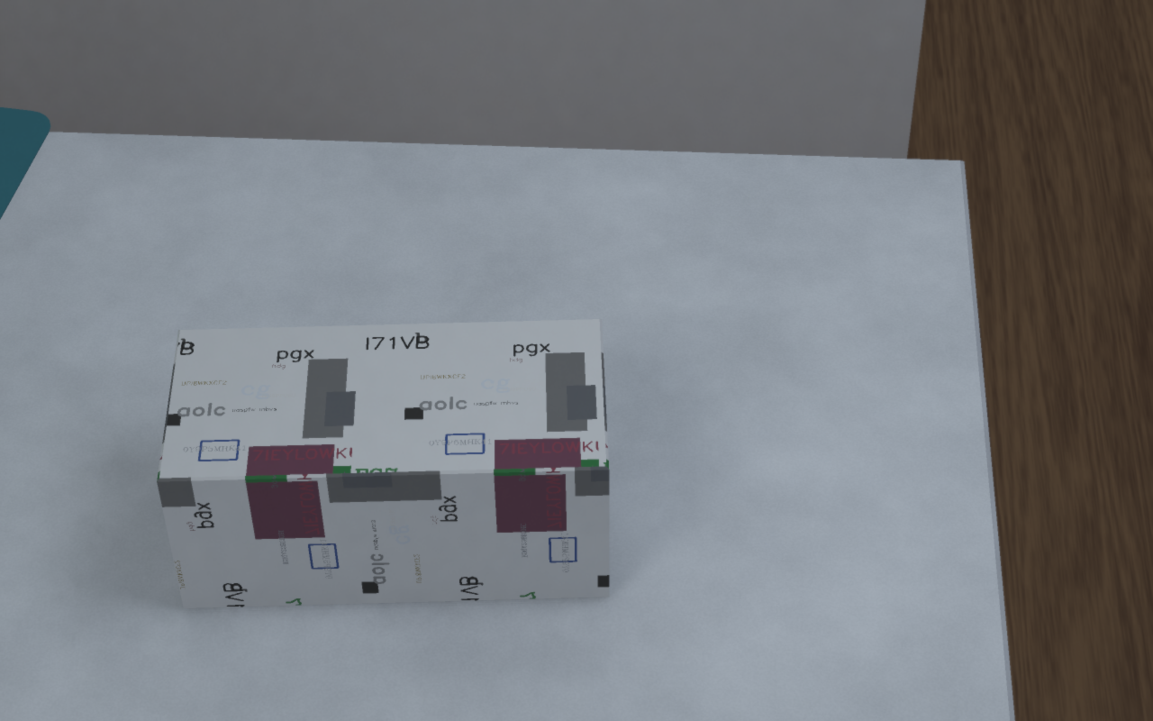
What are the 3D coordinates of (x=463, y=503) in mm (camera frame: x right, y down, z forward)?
(-36, 46, 729)

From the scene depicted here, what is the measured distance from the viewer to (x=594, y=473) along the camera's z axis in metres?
0.721

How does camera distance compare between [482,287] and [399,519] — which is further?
[482,287]

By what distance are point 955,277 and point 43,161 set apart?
0.373 meters

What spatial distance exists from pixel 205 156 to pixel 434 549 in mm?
260

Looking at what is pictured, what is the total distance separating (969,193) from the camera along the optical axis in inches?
84.88

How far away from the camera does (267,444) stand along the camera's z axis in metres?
0.728

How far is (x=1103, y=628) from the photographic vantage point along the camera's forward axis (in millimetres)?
1784

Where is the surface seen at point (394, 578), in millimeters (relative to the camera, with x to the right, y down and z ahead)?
(-61, 73, 755)

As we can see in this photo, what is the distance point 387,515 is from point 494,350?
0.223 ft

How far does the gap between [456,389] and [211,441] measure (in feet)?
0.267

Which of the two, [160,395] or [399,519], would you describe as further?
[160,395]

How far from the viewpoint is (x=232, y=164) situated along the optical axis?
929 mm

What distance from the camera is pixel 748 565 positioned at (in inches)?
30.50

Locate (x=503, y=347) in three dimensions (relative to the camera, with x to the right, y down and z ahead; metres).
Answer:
(-0.024, -0.004, 0.758)

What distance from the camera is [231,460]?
2.373 feet

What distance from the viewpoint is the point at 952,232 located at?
2.933 feet

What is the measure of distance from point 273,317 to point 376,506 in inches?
6.21

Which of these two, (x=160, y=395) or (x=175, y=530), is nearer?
(x=175, y=530)

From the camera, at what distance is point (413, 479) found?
721 millimetres

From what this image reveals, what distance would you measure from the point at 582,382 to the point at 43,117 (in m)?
0.324
